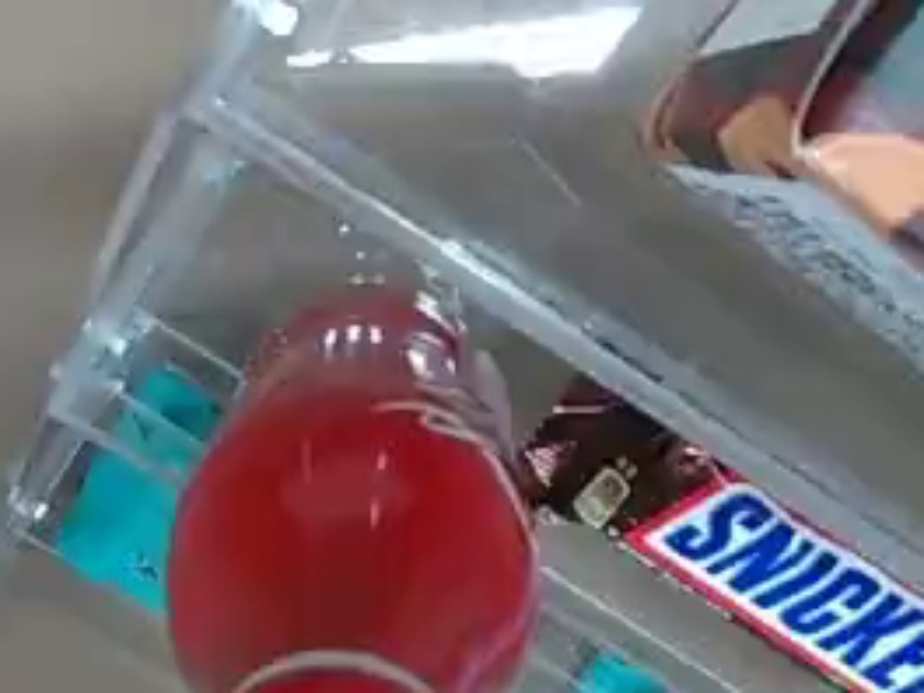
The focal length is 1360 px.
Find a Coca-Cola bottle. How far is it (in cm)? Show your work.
Location: (351, 551)
Endpoints: (177, 660), (513, 668)
Span in the image = sqrt((513 - 177)^2 + (668 - 660)^2) = 336 px
Actual span: about 4.0 cm
Depth = focal length * actual span / span in the image = 1360 * 4.0 / 336 = 16.2 cm
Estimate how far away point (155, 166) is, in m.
0.35
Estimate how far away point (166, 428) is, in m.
0.34
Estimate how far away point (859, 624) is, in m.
0.27
